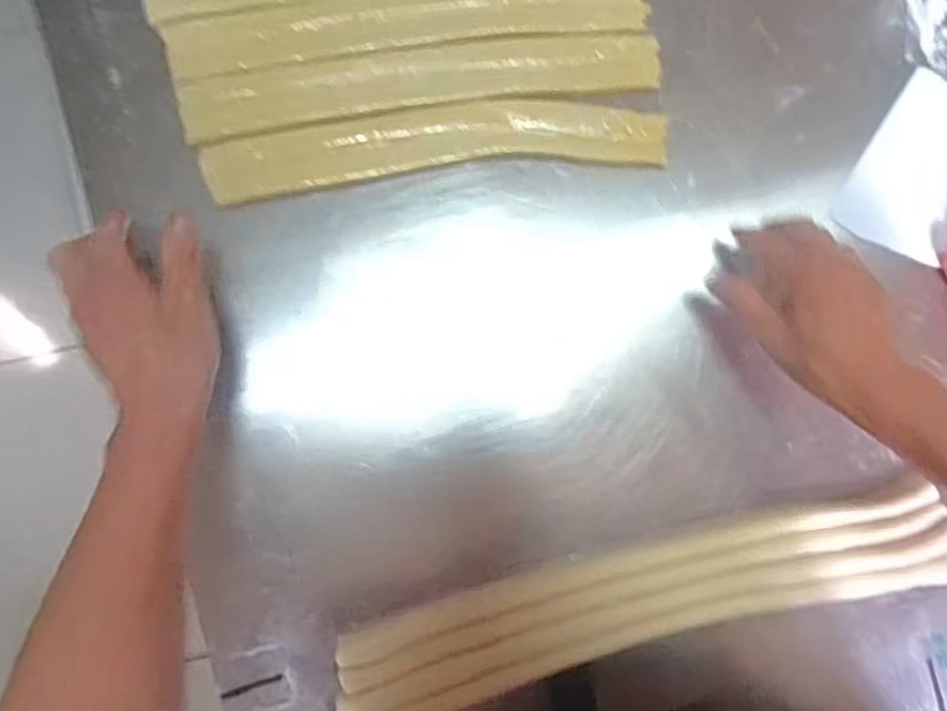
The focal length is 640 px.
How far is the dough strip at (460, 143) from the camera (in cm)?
46.8
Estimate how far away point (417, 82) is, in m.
0.47
